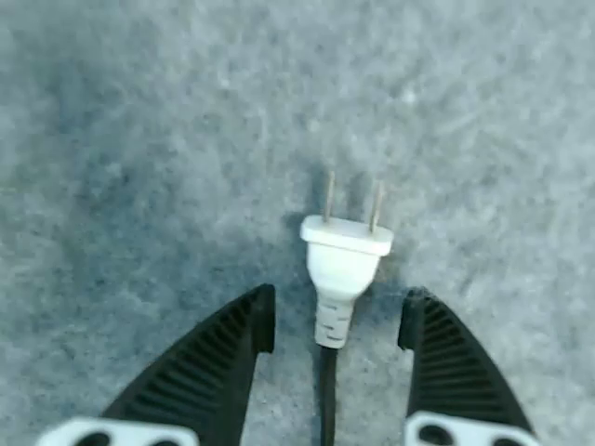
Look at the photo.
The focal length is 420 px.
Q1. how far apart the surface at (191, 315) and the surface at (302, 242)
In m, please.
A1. 0.047 meters

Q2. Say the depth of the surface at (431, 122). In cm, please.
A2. 10.8 centimeters

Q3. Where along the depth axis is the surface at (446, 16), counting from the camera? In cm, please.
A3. 10.1 centimeters

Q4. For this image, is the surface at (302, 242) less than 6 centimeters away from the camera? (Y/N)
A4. N

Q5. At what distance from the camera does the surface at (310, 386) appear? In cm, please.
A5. 13.6 centimeters

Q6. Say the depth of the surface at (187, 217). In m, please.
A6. 0.129 meters

